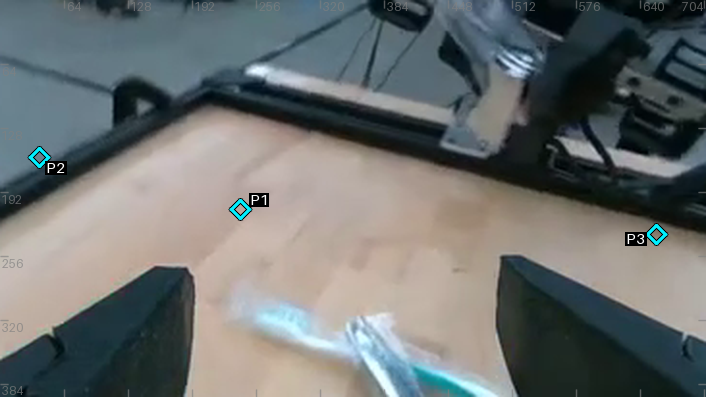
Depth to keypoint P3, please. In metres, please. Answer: 0.610 metres
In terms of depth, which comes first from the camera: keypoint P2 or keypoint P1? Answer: Keypoint P1
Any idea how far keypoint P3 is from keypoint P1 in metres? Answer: 0.385 metres
